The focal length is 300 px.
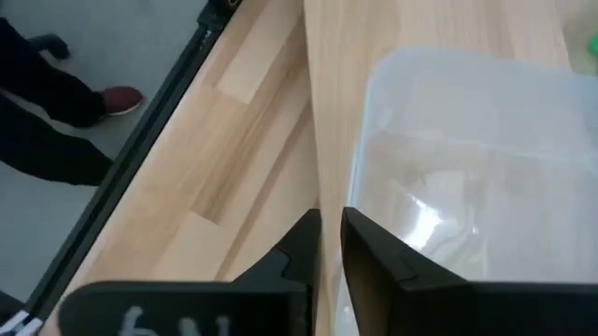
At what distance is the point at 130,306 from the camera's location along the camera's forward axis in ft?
0.111

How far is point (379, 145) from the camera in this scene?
0.216 meters

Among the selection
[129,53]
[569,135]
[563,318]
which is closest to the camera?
[563,318]

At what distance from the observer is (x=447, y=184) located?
216mm

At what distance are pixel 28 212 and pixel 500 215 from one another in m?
1.290

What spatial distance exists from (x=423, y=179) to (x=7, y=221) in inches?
50.85

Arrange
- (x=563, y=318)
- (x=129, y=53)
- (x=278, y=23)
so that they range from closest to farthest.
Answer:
1. (x=563, y=318)
2. (x=278, y=23)
3. (x=129, y=53)

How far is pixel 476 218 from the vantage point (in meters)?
0.212

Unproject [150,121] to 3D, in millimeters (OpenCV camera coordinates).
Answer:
(-129, -42, 258)

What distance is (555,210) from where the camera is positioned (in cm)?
21.1

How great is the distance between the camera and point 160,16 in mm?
1138

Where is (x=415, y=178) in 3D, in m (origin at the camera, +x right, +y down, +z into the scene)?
(0.080, 0.006, 0.215)

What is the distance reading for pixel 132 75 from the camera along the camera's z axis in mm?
1085

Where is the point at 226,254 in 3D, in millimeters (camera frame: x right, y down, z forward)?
(-59, 66, 239)

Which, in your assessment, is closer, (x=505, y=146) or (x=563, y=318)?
(x=563, y=318)

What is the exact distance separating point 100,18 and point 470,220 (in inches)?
55.77

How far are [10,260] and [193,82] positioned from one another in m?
1.112

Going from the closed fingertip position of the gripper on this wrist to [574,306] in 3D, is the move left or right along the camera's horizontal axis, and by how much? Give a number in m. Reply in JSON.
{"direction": "right", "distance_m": 0.020}

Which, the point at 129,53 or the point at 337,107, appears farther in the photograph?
the point at 129,53

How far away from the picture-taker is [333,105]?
221 millimetres

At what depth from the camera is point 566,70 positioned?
0.748 feet

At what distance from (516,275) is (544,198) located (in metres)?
0.059

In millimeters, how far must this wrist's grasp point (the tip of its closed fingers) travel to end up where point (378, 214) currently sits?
109

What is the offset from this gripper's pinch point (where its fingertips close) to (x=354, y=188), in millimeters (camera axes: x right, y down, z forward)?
(26, -6, 99)

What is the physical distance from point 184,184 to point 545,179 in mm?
273

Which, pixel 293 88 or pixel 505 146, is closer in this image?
pixel 505 146

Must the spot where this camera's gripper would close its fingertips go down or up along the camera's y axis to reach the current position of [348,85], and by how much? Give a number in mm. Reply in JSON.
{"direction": "up", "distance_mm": 81}
